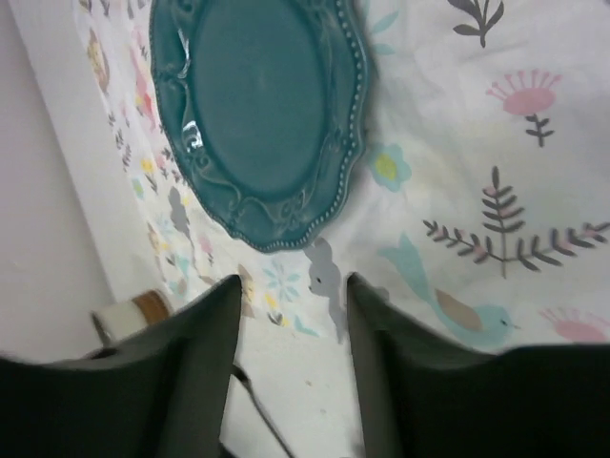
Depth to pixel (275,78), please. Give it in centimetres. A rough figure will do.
I'd estimate 23 centimetres.
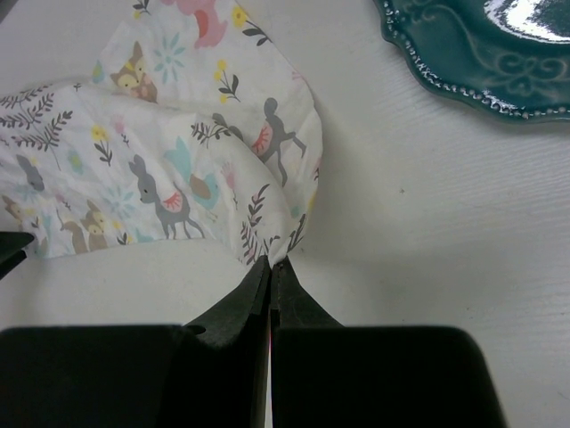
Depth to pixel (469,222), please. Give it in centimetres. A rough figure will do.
I'd estimate 21 centimetres.
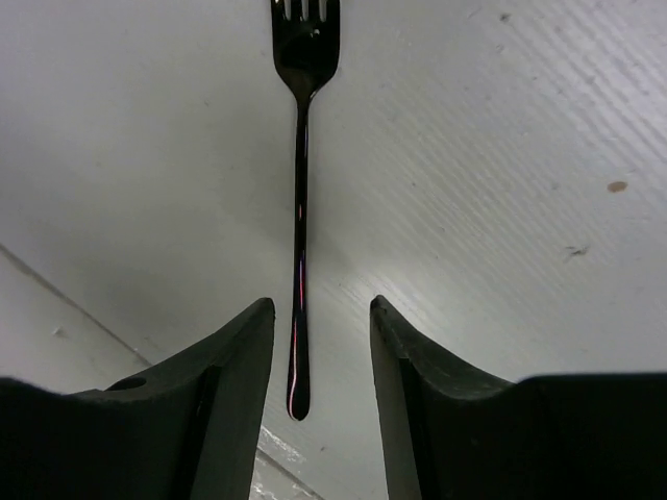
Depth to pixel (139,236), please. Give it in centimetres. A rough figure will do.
I'd estimate 18 centimetres.
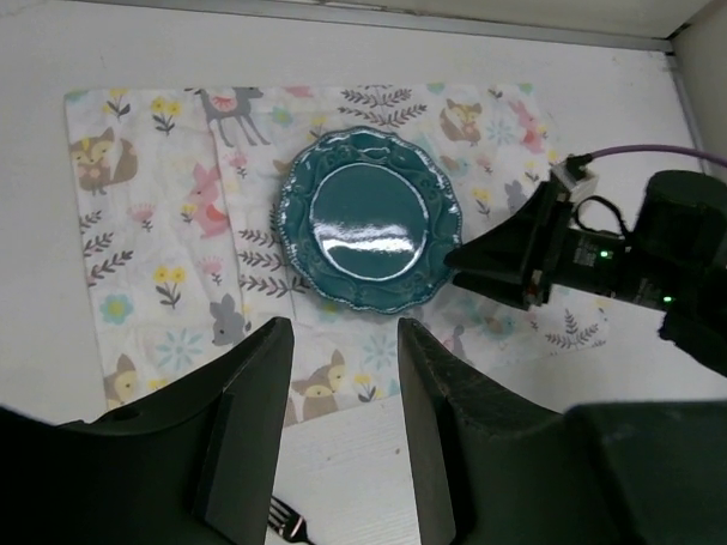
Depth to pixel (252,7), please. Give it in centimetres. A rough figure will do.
I'd estimate 52 centimetres.
